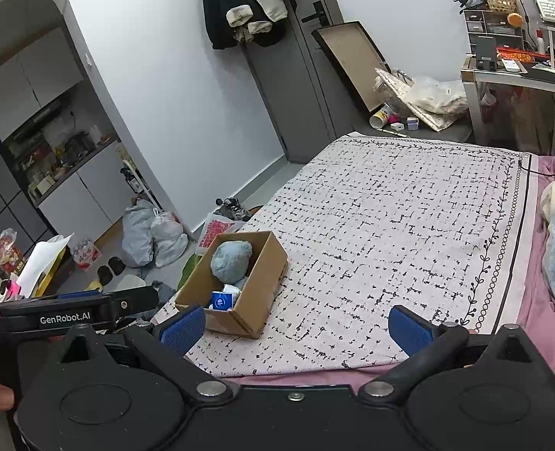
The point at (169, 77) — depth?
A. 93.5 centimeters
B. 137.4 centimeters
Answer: B
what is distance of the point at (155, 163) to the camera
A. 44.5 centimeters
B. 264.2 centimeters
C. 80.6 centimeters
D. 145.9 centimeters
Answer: D
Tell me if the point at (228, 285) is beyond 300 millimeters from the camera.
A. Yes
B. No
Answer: A
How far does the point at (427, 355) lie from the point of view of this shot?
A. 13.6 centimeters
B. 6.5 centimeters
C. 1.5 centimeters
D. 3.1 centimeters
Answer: B
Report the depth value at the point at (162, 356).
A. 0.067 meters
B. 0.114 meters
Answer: A
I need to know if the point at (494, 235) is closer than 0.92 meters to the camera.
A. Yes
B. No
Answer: A
